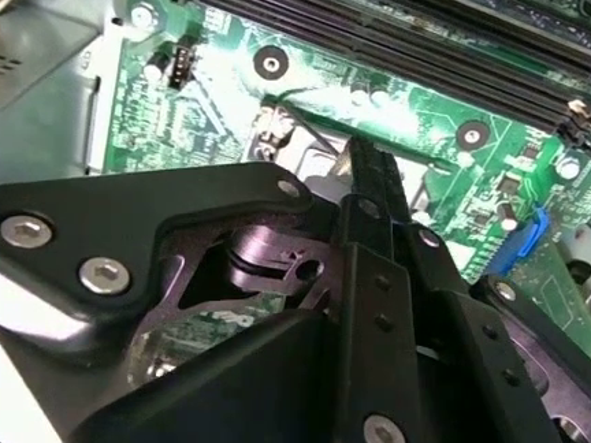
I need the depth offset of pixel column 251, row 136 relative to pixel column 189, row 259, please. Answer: ~9.7 centimeters.
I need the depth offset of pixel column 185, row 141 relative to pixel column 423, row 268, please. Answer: ~9.0 centimeters.
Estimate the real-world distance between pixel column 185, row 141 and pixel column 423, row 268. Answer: ~12.0 centimeters.
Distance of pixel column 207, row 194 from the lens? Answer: ~9.8 centimeters.
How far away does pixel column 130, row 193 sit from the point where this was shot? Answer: ~8.9 centimeters.
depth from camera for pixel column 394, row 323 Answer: ~8.4 centimeters.
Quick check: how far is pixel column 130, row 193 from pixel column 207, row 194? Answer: ~1.4 centimeters.
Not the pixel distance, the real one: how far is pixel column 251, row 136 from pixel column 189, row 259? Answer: ~10.4 centimeters.
